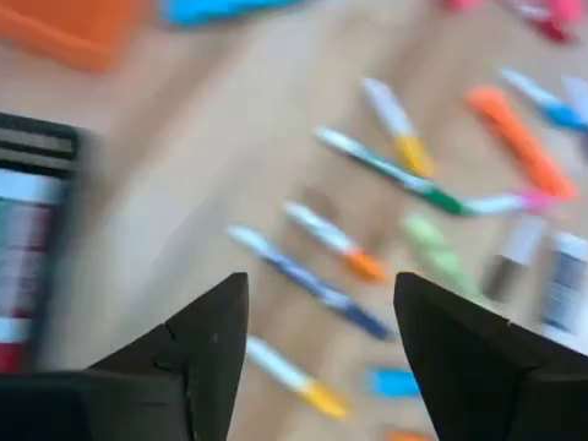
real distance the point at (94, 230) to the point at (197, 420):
0.21 meters
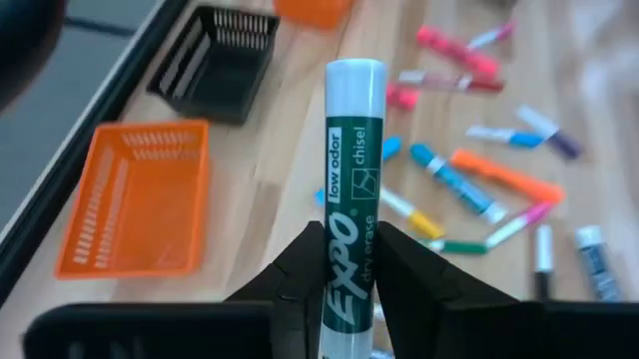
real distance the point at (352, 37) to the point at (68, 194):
0.41 meters
